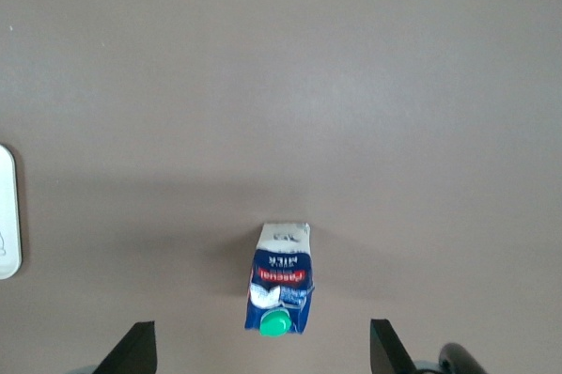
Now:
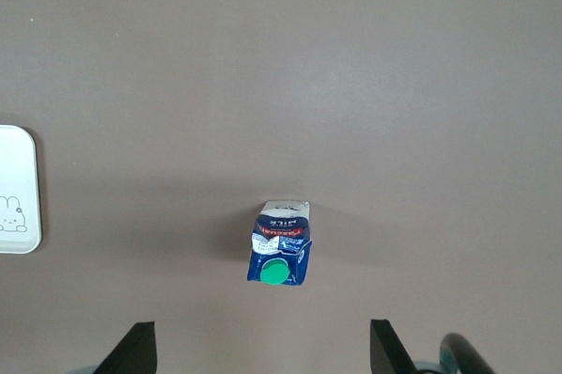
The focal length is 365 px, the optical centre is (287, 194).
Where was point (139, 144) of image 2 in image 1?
[127, 161]
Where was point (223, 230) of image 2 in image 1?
[217, 253]
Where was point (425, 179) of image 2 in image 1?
[432, 198]
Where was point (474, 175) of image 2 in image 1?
[484, 194]
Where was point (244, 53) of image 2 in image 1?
[240, 64]
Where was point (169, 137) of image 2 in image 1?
[159, 154]
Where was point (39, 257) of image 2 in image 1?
[19, 282]
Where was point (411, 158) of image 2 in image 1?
[417, 176]
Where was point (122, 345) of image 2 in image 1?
on the gripper
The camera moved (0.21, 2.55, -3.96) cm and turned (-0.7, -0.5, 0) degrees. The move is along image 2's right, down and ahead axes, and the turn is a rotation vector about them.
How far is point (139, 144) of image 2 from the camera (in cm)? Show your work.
Match in image 1: (127, 161)
Lens distortion: small
Corrected for the turn = (127, 161) rotated by (0.7, 0.5, 0) degrees = (131, 157)
Shift in y = 157 - 144 = 13 px
Pixels from centre = 157 - 194 = -37 px
Depth = (focal length * move down - pixels from centre * move ahead) / shift = (365 * 2.55 - (-37) * (-3.96)) / 13 = (930.75 - 146.52) / 13 = 784.23 / 13 = 60.3 cm
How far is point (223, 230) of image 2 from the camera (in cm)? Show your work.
Match in image 1: (217, 253)
Lens distortion: small
Corrected for the turn = (217, 253) rotated by (0.7, 0.5, 0) degrees = (220, 248)
Shift in y = 248 - 230 = 18 px
Pixels from centre = 248 - 194 = 54 px
Depth = (focal length * move down - pixels from centre * move ahead) / shift = (365 * 2.55 - 54 * (-3.96)) / 18 = (930.75 - (-213.84)) / 18 = 1144.59 / 18 = 63.6 cm
